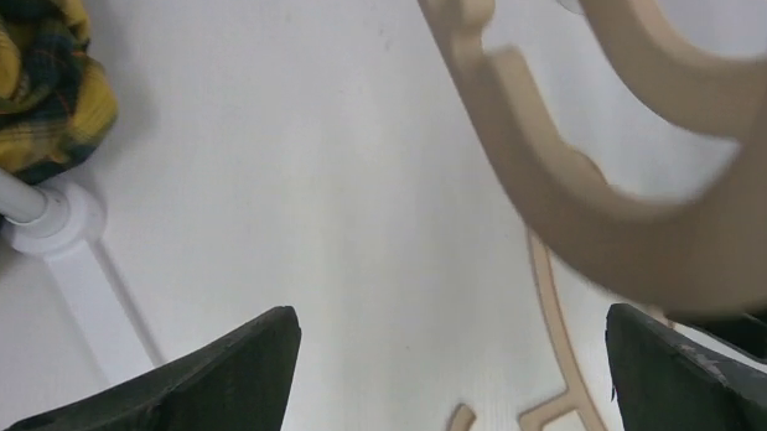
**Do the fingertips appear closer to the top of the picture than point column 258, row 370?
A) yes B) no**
A

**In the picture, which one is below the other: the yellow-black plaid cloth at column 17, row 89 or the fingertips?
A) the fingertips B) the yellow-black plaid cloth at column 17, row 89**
A

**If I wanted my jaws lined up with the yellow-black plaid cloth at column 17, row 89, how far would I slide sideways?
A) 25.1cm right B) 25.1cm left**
B

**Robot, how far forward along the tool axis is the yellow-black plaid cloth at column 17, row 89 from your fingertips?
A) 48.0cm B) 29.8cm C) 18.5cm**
C

